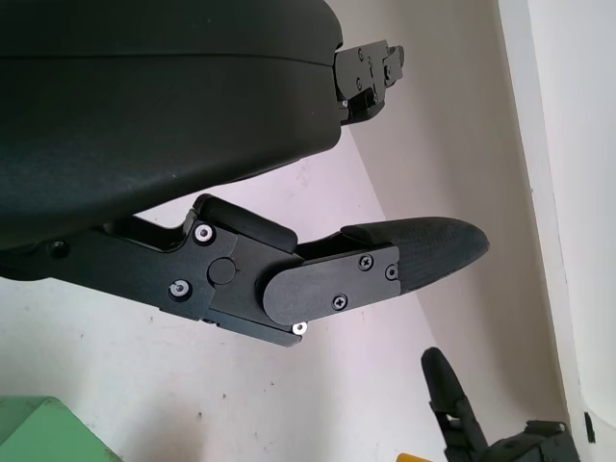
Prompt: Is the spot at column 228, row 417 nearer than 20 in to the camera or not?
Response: yes

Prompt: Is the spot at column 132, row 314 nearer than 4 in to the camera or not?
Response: no

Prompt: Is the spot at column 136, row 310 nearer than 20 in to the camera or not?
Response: yes

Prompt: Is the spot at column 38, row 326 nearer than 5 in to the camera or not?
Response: no

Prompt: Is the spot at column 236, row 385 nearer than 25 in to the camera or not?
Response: yes

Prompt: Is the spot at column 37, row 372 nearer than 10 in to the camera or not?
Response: yes

